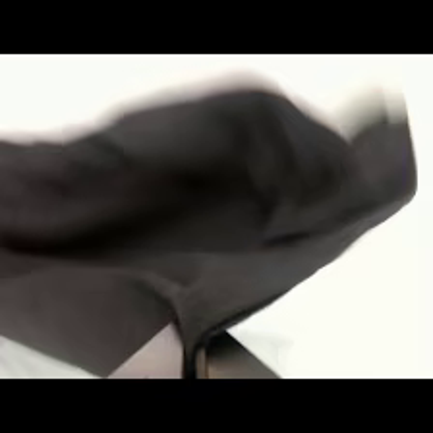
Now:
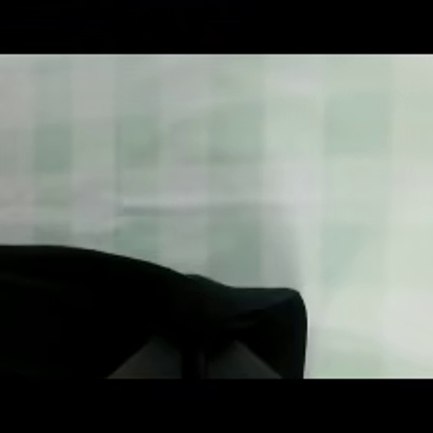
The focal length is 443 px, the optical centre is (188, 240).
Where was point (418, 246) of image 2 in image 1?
out of view
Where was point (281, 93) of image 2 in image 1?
out of view
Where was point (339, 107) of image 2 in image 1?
out of view
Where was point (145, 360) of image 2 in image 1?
on the gripper
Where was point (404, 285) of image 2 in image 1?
out of view
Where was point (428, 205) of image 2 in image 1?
out of view
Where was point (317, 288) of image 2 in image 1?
out of view
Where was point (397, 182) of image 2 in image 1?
out of view
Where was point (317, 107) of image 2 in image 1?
out of view
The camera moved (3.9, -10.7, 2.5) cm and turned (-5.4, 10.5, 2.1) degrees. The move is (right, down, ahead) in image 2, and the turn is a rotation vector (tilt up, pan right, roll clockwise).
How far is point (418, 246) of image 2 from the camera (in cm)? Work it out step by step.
Same point in image 1: out of view, so can't triangulate
Depth by eye ≈ 27.9 cm
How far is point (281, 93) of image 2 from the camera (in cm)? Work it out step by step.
Same point in image 1: out of view, so can't triangulate
Depth by eye ≈ 30.7 cm
